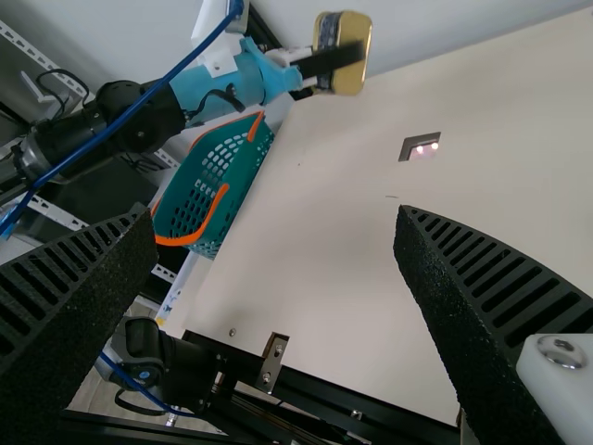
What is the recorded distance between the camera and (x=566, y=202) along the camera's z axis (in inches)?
15.89

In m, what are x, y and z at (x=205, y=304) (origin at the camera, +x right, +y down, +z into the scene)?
(-0.179, 0.160, 0.705)

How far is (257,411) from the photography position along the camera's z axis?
523mm

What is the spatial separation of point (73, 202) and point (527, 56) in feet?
4.161

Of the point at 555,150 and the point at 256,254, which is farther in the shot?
the point at 256,254

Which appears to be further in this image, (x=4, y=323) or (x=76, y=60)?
(x=76, y=60)

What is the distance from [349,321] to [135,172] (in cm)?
114.2

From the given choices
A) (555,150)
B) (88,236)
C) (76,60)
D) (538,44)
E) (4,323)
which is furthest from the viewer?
(76,60)

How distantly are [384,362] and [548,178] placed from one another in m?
0.295

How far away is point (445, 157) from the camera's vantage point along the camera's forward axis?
542 mm

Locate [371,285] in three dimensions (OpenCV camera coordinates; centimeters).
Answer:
(10.2, 8.7, 50.2)

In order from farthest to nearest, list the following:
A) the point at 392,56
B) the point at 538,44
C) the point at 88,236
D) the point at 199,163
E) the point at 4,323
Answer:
the point at 199,163, the point at 392,56, the point at 538,44, the point at 88,236, the point at 4,323

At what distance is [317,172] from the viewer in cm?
71.4

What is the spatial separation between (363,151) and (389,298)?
0.296m

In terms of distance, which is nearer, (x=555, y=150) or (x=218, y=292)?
(x=555, y=150)

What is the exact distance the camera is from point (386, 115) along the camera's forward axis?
67.8 cm

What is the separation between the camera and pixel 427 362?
15.87 inches

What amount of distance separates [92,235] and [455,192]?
48.9 centimetres

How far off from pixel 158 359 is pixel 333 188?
39.1 cm

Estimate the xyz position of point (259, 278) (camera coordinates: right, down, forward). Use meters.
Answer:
(-0.067, 0.100, 0.649)

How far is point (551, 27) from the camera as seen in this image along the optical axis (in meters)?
0.552

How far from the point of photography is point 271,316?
580mm

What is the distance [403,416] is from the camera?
38.8 cm
